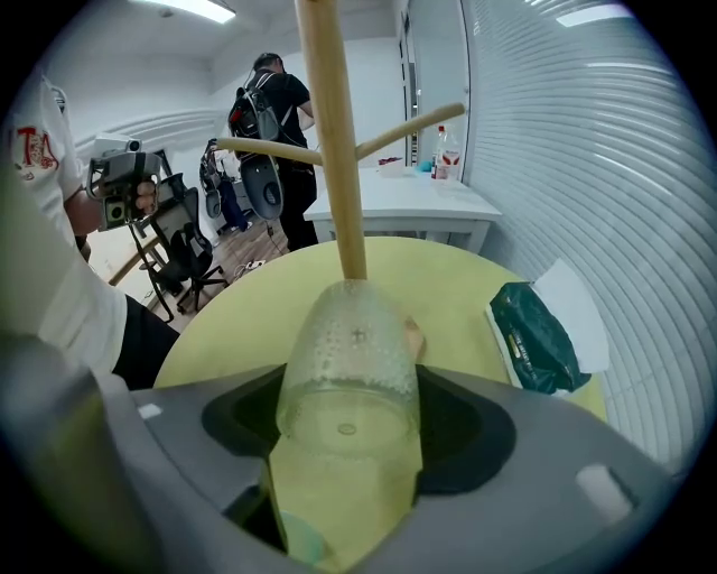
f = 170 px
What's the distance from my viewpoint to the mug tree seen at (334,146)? Its depth is about 7.3 cm.
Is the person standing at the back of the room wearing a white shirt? No, that person is wearing a black shirt.
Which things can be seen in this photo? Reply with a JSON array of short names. ["wooden rack with pegs", "clear cup", "round yellow-green table", "pack of tissues", "white table", "bottles", "office chair", "person with a backpack", "person in a white shirt", "handheld device", "gripper"]
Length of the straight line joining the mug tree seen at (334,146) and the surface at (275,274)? 34.3 cm
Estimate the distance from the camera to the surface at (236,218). Close to 229.7 cm.
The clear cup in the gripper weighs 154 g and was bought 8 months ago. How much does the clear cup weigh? The clear cup weighs 154 g.
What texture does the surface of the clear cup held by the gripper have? Small raised dots
